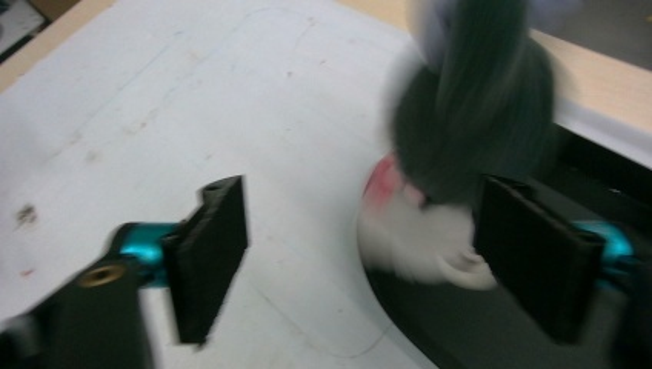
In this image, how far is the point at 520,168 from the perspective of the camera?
0.477ft

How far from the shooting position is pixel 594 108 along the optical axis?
0.816 ft

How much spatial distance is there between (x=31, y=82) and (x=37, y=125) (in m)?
0.07

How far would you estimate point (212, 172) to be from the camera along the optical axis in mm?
273

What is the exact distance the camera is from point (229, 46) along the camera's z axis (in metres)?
0.33

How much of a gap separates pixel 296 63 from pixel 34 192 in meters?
0.27

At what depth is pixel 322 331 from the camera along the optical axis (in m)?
0.21

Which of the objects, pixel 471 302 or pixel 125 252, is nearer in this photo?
pixel 125 252

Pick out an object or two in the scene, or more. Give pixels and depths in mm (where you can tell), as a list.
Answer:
- black tray (460, 331): 193 mm
- blurred soft toy (452, 152)

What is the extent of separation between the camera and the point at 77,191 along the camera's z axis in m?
0.29

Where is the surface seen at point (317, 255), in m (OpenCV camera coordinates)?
(-0.006, 0.049, 0.228)

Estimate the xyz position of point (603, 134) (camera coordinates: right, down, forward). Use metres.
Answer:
(0.193, -0.034, 0.230)

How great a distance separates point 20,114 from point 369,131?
369 mm

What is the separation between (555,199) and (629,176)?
0.124 feet

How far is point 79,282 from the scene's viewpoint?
61 millimetres

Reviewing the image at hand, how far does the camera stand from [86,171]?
30.0 centimetres

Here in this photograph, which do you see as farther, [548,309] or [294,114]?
[294,114]

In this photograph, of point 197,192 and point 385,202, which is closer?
point 385,202
